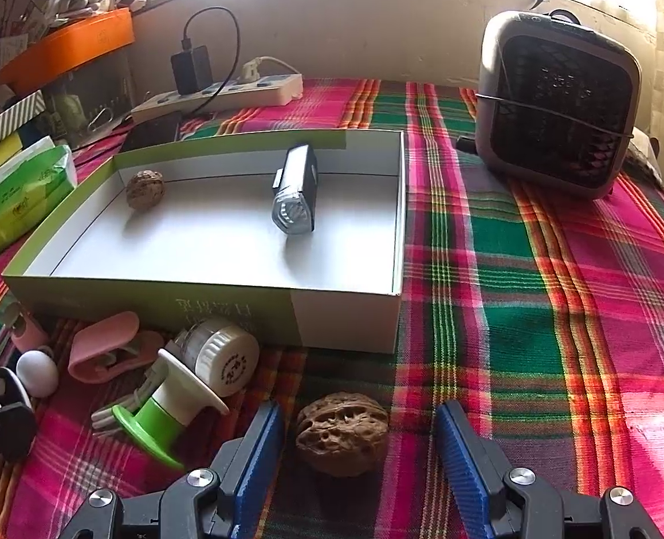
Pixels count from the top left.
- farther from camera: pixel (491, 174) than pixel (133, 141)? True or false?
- False.
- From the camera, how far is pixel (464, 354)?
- I'd estimate 5.3 in.
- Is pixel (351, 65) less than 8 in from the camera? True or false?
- False.
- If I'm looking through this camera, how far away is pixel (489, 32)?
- Somewhere near 7.5 in.
